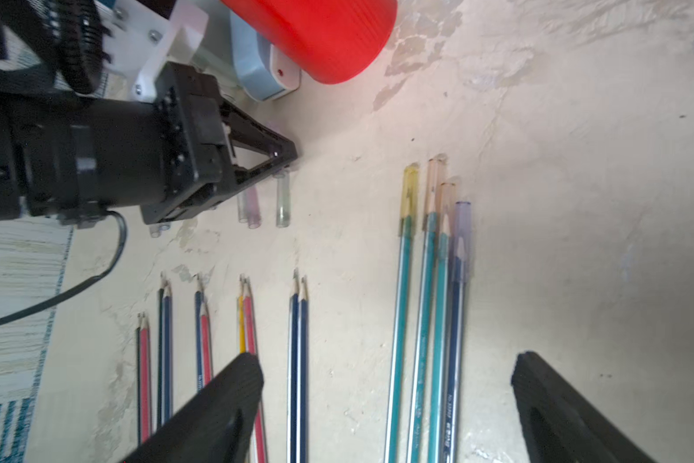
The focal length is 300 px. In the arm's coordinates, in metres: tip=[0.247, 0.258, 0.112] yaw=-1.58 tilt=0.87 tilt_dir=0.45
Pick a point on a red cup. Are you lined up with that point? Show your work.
Red cup: pixel (298, 1)
Where the gripper would land if it went straight down: (466, 340)
Gap right in the image ≈ -0.081 m
Gap up in the image ≈ 0.205 m
Image right, in the arm's axes = (cos(yaw), sin(yaw)) = (cos(-1.58), sin(-1.58)) = (-0.009, -1.000)
Image up, in the arm's axes = (-sin(yaw), cos(yaw)) = (1.000, -0.009)
Move = gap right × image right + gap up × image up = -0.081 × (-0.009, -1.000) + 0.205 × (1.000, -0.009) = (0.206, 0.079) m
New position = tip + move = (0.247, 0.258) + (0.206, 0.079) = (0.453, 0.337) m
Distance to move = √(0.206² + 0.079²) = 0.221 m
Lined up (within 0.02 m)? 0.221 ≥ 0.02, so no
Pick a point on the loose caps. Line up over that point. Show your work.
Loose caps: pixel (281, 200)
Where the gripper would land if it went straight down: (466, 340)
Gap right in the image ≈ -0.158 m
Gap up in the image ≈ 0.103 m
Image right, in the arm's axes = (cos(yaw), sin(yaw)) = (cos(-1.58), sin(-1.58)) = (-0.009, -1.000)
Image up, in the arm's axes = (-sin(yaw), cos(yaw)) = (1.000, -0.009)
Move = gap right × image right + gap up × image up = -0.158 × (-0.009, -1.000) + 0.103 × (1.000, -0.009) = (0.104, 0.157) m
New position = tip + move = (0.247, 0.258) + (0.104, 0.157) = (0.351, 0.415) m
Distance to move = √(0.104² + 0.157²) = 0.188 m
Lined up before the move (within 0.02 m)? 0.188 ≥ 0.02, so no
